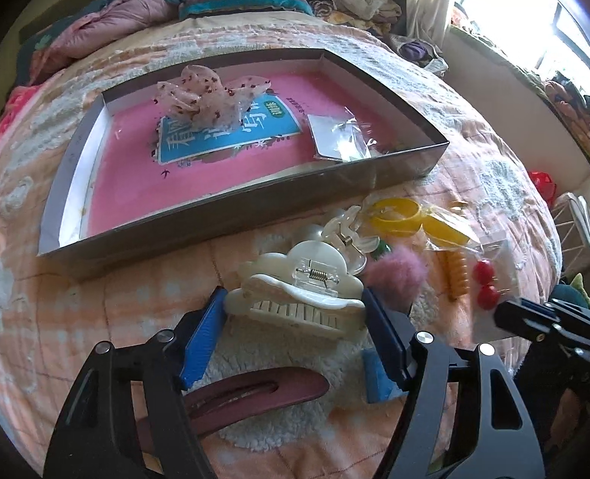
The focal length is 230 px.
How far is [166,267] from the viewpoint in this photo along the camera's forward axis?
0.120 metres

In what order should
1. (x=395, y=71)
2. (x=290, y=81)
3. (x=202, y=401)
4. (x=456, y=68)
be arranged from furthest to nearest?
1. (x=456, y=68)
2. (x=395, y=71)
3. (x=290, y=81)
4. (x=202, y=401)

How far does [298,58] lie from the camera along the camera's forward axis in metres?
0.242

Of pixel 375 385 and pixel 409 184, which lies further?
pixel 409 184

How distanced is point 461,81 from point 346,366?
185.2 cm

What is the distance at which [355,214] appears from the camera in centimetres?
12.7

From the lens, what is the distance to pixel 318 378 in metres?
0.102

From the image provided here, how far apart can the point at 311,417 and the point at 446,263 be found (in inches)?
5.54

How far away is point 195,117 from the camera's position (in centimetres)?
15.0

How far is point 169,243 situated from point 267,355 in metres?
0.080

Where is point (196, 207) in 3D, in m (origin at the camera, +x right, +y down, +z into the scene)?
(-0.045, -0.015, 0.100)

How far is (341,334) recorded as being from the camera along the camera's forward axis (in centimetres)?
10.3

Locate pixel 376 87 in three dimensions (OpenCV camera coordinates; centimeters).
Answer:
(8.8, -16.1, 19.9)

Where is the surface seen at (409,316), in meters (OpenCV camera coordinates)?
(0.073, 0.049, 0.130)

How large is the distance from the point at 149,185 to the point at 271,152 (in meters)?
0.096

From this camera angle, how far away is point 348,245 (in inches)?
4.85

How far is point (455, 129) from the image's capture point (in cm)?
25.6

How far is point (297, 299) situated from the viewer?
96 mm

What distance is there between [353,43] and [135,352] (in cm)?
65.7

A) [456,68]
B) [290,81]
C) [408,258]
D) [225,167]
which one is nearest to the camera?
[408,258]

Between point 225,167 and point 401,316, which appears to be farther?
point 225,167

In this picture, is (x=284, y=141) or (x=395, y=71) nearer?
(x=284, y=141)

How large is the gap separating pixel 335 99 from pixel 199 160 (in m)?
0.166
